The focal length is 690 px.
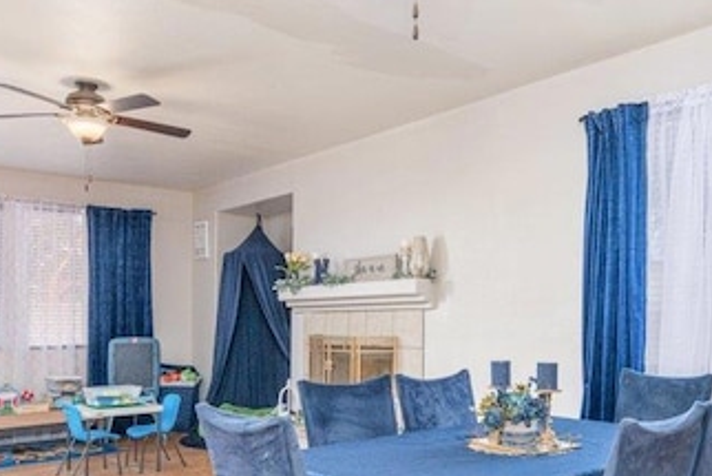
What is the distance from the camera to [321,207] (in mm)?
6266

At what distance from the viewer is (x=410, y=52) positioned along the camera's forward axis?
4016mm

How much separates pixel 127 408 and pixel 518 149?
12.0 ft

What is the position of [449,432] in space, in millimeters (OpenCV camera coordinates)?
(392, 810, 2787)

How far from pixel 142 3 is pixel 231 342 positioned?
3925 millimetres

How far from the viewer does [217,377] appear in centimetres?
684

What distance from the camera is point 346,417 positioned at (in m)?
2.96

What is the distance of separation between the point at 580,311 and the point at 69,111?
3.37 metres

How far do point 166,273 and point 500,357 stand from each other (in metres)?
4.75

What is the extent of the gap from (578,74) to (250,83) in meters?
2.02

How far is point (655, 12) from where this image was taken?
3410 mm

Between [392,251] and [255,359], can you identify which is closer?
[392,251]

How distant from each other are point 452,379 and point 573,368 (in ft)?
3.49

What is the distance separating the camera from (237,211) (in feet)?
25.6

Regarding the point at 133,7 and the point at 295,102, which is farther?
the point at 295,102

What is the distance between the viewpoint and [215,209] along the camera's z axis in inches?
311

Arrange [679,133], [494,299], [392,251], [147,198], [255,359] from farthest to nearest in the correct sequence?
[147,198]
[255,359]
[392,251]
[494,299]
[679,133]

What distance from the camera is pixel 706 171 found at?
3425 mm

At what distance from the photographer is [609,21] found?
11.6 feet

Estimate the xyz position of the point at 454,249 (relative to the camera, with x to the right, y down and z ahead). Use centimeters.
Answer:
(70, 9, 486)

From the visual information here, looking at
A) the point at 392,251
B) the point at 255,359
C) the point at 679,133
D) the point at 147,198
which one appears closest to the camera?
the point at 679,133

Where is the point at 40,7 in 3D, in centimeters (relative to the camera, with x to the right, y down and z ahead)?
(-145, -105, 361)

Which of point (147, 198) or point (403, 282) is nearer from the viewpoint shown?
point (403, 282)
